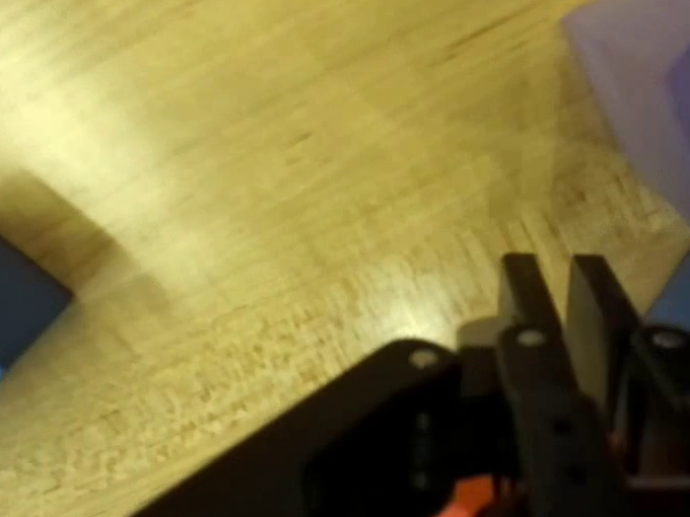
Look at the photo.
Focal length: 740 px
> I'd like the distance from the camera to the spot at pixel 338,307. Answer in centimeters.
20.3 cm
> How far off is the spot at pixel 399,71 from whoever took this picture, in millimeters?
175 mm
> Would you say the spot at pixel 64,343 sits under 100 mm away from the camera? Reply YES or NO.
NO
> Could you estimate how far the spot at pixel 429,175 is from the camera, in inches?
7.3 in
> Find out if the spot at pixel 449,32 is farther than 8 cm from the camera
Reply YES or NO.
YES
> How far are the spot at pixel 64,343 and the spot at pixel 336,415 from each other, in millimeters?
133 mm
